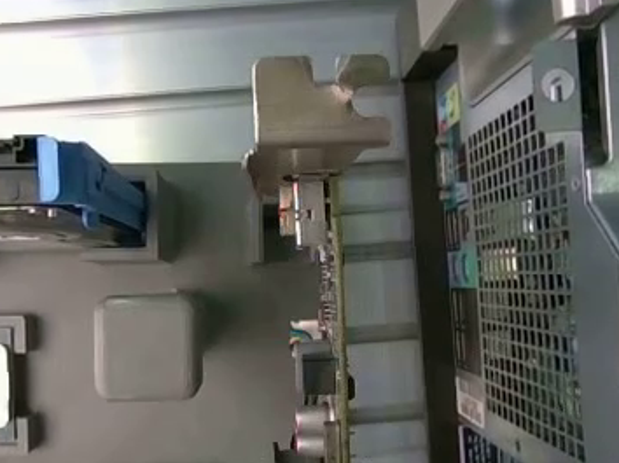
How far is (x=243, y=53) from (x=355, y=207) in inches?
3.62

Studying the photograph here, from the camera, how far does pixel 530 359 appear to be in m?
0.233

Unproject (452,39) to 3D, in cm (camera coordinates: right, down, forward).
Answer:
(5.6, -7.5, 28.3)

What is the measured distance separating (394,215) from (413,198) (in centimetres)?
2.0

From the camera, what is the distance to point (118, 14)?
339 mm

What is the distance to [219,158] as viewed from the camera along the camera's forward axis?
0.336 metres

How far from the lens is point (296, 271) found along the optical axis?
330 mm

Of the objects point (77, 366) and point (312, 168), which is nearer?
point (312, 168)

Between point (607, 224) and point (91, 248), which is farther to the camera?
point (91, 248)

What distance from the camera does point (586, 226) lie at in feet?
0.619

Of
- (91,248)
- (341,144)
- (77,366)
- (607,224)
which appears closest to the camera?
(341,144)

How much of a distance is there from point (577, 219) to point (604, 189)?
0.010m

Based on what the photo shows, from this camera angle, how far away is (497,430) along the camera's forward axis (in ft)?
0.878

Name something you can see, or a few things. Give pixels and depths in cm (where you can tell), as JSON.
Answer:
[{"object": "tan post", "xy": [319, 131], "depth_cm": 13.4}, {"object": "gpu", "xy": [331, 332]}]

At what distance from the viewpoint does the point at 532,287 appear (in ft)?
0.747

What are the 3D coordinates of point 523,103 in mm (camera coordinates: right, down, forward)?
(69, -41, 230)

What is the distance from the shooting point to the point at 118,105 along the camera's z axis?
0.336 meters

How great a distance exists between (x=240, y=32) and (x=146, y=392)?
0.690ft
